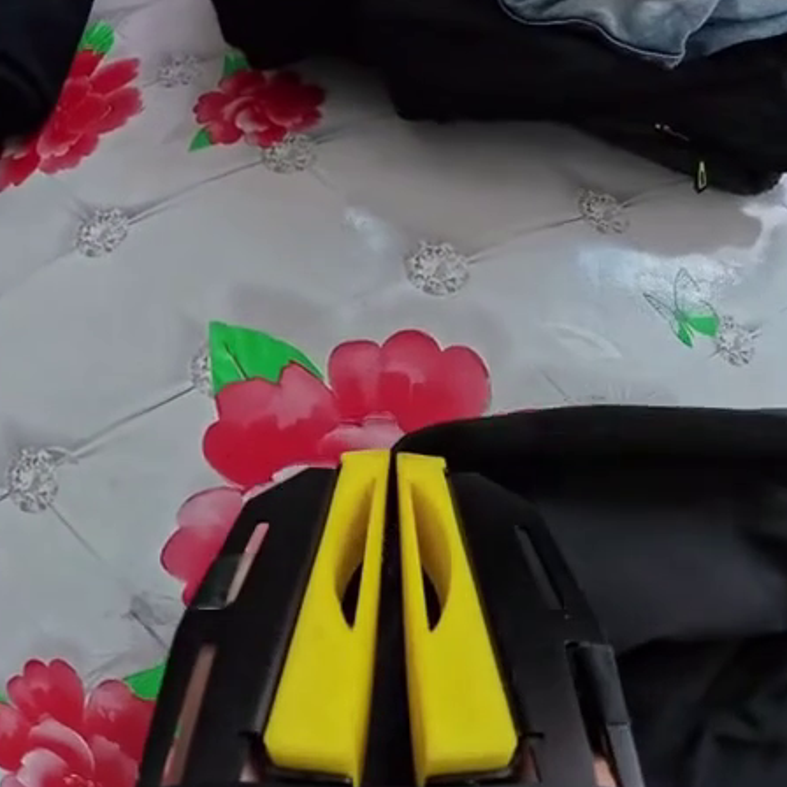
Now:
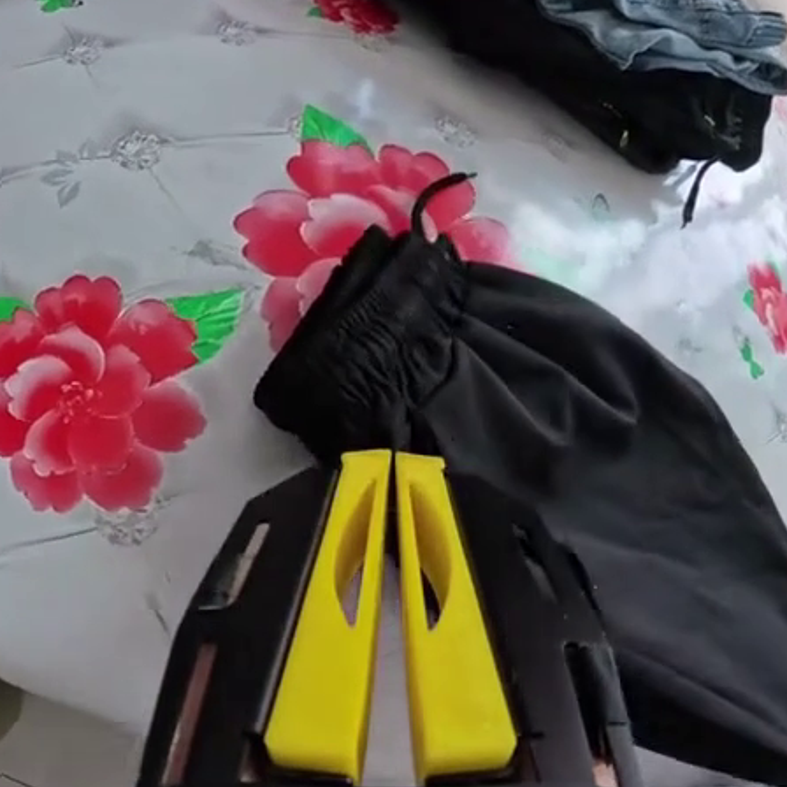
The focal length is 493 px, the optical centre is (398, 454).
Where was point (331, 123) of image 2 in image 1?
[250, 343]
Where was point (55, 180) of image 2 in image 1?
out of view
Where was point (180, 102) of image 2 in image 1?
[59, 385]
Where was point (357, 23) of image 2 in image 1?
[263, 131]
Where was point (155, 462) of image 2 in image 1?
out of view
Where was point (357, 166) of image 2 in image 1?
[302, 405]
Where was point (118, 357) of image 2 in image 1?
[104, 749]
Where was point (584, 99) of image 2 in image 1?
[625, 127]
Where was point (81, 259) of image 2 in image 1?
[30, 641]
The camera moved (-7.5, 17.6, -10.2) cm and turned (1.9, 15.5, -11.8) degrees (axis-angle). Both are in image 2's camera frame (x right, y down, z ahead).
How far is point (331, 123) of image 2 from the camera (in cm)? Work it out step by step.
Same point in image 1: (250, 343)
Lens distortion: too large to triangulate
Estimated depth ≈ 31.9 cm
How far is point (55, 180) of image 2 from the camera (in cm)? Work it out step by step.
Same point in image 1: out of view, so can't triangulate
Estimated depth ≈ 24.3 cm
